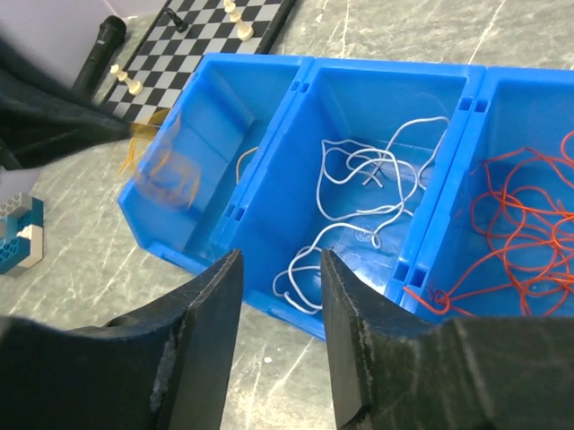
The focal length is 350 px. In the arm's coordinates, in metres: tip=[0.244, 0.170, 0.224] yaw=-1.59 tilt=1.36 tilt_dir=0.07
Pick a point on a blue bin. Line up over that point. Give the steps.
Blue bin: at (523, 107)
Spot straight below the gripper: (386, 328)
Error right in the image ≈ 0.136 m
Error up in the image ≈ 0.138 m
Image right, in the arm's axes = (cos(yaw), sin(yaw)) = (cos(-1.59), sin(-1.59)) = (-0.019, -1.000)
Image up, in the arm's axes = (-sin(yaw), cos(yaw)) = (1.000, -0.019)
Move = error right × image right + error up × image up = 0.136 × (-0.019, -1.000) + 0.138 × (1.000, -0.019) = (0.135, -0.139) m
New position = tip + move = (0.244, 0.170) + (0.135, -0.139) = (0.379, 0.031) m
Distance to move = √(0.135² + (-0.139)²) = 0.194 m
Lined up already (within 0.02 m)? 0.194 ≥ 0.02, so no
